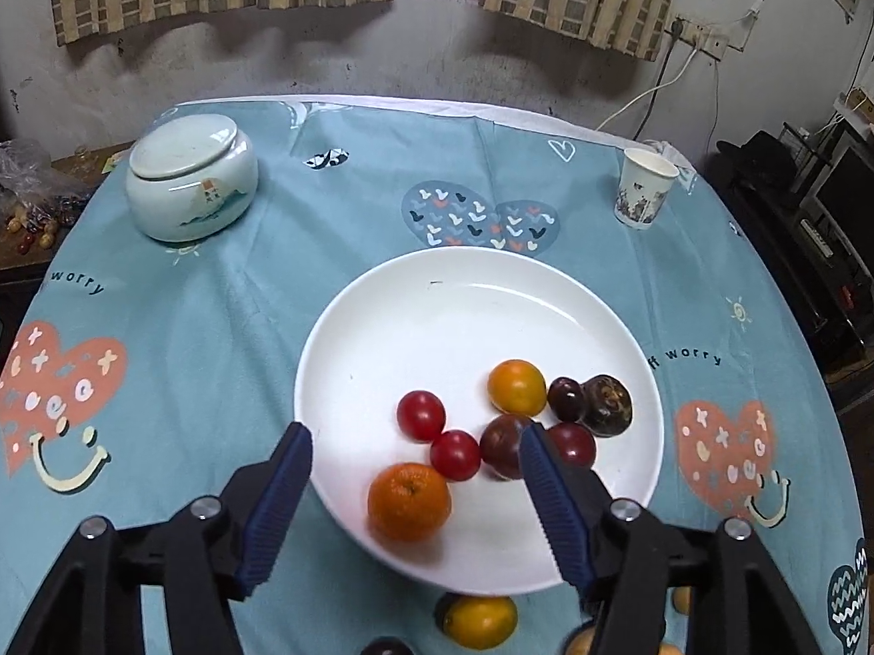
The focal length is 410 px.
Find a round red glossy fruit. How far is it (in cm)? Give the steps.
Pixel: (419, 412)
Opposite edges: (421, 390), (421, 441)
Span in the image = 441 - 390 = 51 px
Physical span ~ 3.1 cm
Depth = focal length * physical span / span in the image = 410 * 3.1 / 51 = 24.9 cm
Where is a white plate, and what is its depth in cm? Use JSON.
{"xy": [431, 319], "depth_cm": 31.5}
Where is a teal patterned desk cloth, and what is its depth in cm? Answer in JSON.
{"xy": [164, 352], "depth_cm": 26.8}
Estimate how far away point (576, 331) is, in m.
0.32
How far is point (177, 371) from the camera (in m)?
0.26
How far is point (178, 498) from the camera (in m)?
0.21
